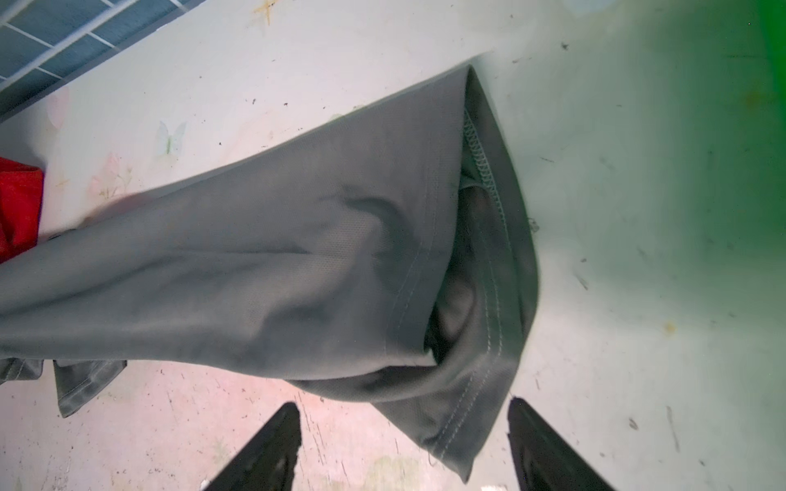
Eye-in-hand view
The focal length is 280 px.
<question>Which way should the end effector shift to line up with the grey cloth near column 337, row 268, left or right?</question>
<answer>Left</answer>
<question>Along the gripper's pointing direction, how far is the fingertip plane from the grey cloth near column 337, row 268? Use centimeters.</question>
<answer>9.5 centimeters</answer>
